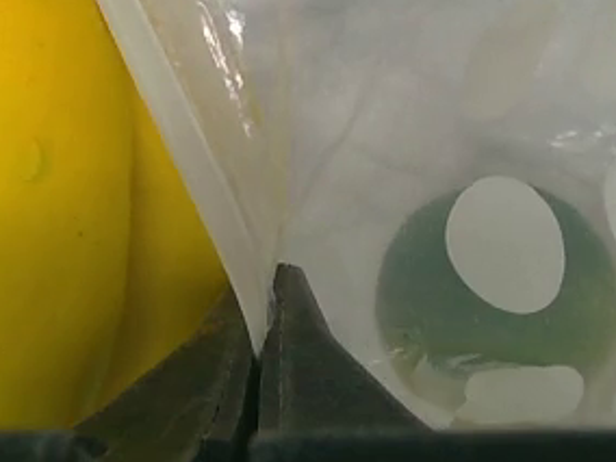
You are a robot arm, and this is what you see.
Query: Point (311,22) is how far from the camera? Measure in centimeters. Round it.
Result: I'd say 28 cm.
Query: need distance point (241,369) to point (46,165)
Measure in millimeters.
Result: They're about 39 mm apart.
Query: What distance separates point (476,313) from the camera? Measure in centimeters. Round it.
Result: About 30 cm from the camera.
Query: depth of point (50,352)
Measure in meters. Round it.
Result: The camera is 0.12 m from point (50,352).
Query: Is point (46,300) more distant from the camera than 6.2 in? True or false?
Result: false
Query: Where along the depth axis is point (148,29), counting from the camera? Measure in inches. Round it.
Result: 5 in, roughly.
